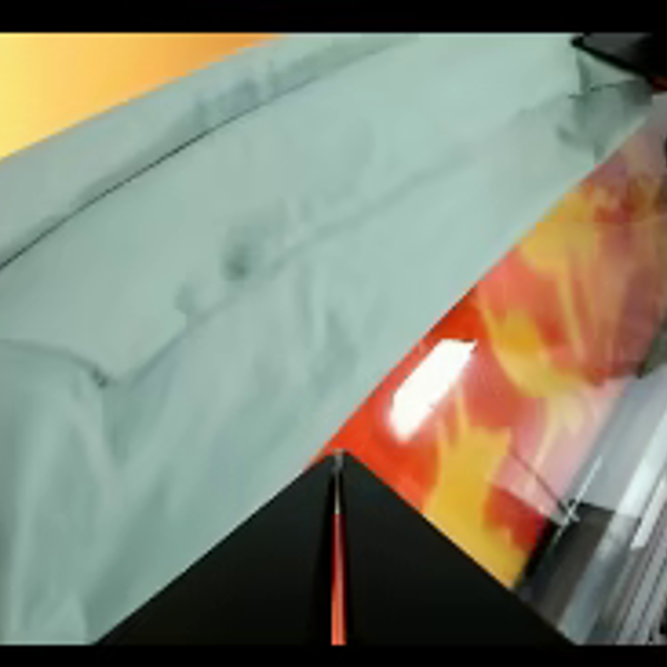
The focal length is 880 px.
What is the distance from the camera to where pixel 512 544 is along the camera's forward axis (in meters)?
0.545

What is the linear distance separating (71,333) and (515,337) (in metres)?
0.325

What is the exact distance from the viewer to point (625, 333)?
2.182 feet

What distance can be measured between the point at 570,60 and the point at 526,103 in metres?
0.060

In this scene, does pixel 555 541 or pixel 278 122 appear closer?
pixel 278 122

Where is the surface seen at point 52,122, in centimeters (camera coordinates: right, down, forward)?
(-8.7, -6.5, 27.2)

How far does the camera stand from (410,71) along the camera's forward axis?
1.297ft

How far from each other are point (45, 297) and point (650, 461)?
0.563 metres

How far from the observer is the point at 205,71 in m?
0.307

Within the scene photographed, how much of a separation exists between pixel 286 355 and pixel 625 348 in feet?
1.340

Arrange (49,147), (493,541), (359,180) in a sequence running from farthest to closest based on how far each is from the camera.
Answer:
(493,541) → (359,180) → (49,147)

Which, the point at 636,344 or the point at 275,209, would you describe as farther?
the point at 636,344

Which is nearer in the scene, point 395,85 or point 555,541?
point 395,85

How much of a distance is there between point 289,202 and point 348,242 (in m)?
0.038

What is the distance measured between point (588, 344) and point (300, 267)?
32.9cm

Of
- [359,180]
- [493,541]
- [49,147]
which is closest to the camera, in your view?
[49,147]

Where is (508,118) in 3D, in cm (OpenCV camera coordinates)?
(9.4, -11.5, 47.1)

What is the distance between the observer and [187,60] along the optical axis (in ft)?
1.027

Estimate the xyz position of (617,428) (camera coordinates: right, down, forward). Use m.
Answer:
(0.217, 0.072, 0.666)

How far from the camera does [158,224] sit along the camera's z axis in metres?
0.288

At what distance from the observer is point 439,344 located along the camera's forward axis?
46.1 centimetres

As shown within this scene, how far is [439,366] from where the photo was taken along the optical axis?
46.2 cm

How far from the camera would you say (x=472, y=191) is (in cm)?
44.3
